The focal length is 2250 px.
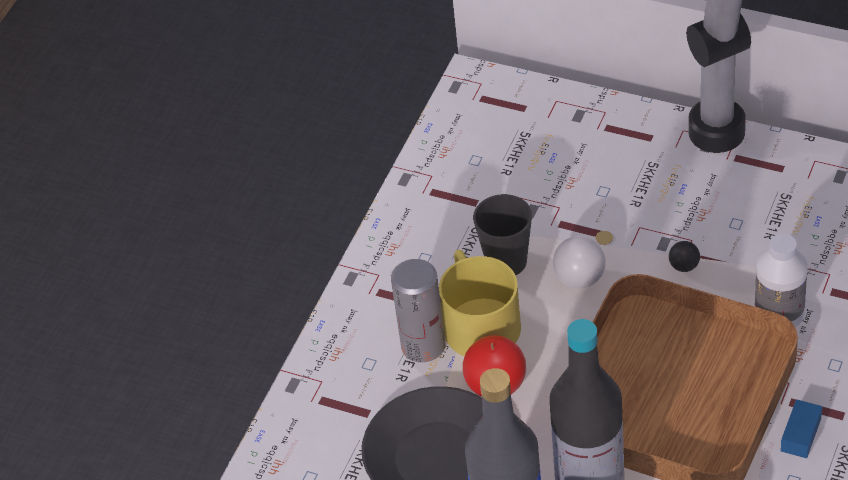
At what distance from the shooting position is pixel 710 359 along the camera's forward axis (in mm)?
2601

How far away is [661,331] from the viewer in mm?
2634

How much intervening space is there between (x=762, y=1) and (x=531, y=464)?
182.8 centimetres

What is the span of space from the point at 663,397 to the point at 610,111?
0.463 meters

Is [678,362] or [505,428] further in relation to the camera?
[678,362]

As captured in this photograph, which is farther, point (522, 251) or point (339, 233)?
point (339, 233)

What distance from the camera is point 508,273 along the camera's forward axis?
2.623 m

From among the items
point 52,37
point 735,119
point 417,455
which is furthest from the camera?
point 52,37

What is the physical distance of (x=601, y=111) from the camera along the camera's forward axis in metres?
2.879

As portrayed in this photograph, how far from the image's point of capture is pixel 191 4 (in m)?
4.063

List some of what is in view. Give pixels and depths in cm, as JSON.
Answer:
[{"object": "tray", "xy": [692, 376], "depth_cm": 258.7}, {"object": "mug", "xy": [478, 301], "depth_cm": 268.6}]

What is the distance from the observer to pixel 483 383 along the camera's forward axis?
2.233 meters

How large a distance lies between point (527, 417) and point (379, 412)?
17.0 cm

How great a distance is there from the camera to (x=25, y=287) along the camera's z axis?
365.4cm

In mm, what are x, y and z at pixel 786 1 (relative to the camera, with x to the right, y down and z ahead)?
(635, -418, 3938)

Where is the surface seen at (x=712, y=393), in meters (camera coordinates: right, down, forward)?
(0.330, 0.176, 2.569)

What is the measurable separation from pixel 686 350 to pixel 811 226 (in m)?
0.246

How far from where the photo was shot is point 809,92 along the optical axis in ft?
9.238
